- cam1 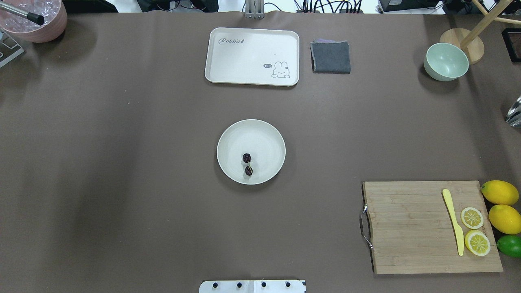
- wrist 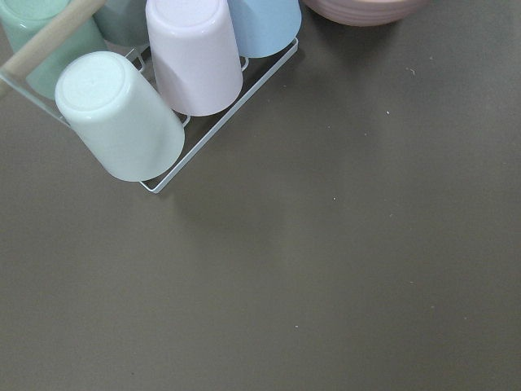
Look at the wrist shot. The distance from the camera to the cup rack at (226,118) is forty centimetres.
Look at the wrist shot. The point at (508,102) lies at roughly forty centimetres from the camera.
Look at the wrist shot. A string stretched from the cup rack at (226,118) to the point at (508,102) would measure thirty centimetres.
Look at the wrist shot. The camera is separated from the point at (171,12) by twenty-five centimetres.
